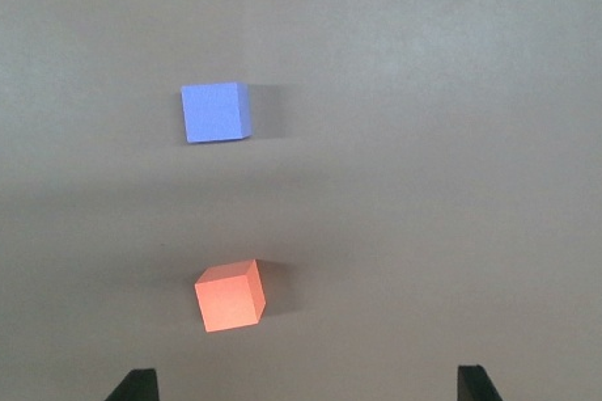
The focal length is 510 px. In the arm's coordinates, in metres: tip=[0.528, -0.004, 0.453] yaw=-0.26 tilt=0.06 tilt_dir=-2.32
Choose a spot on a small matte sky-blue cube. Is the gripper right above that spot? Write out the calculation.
Small matte sky-blue cube: at (215, 109)
Where the gripper would land: (339, 177)
Error right in the picture ≈ -0.130 m
Error up in the picture ≈ 0.082 m
Picture right, in the arm's axes = (cos(yaw), sin(yaw)) = (cos(-0.26), sin(-0.26)) = (0.966, -0.257)
Picture up, in the arm's axes = (-sin(yaw), cos(yaw)) = (0.257, 0.966)
Move = error right × picture right + error up × picture up = -0.130 × (0.966, -0.257) + 0.082 × (0.257, 0.966) = (-0.105, 0.113) m
Target = tip + move = (0.528, -0.004) + (-0.105, 0.113) = (0.423, 0.109) m
Distance to move = √((-0.105)² + 0.113²) = 0.154 m
Lined up (within 0.02 m)? 0.154 ≥ 0.02, so no
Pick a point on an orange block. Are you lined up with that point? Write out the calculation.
Orange block: at (229, 290)
Where the gripper would land: (339, 177)
Error right in the picture ≈ -0.125 m
Error up in the picture ≈ -0.121 m
Picture right, in the arm's axes = (cos(yaw), sin(yaw)) = (cos(-0.26), sin(-0.26)) = (0.966, -0.257)
Picture up, in the arm's axes = (-sin(yaw), cos(yaw)) = (0.257, 0.966)
Move = error right × picture right + error up × picture up = -0.125 × (0.966, -0.257) + (-0.121) × (0.257, 0.966) = (-0.152, -0.085) m
Target = tip + move = (0.528, -0.004) + (-0.152, -0.085) = (0.376, -0.089) m
Distance to move = √((-0.152)² + (-0.085)²) = 0.174 m
Lined up (within 0.02 m)? 0.174 ≥ 0.02, so no
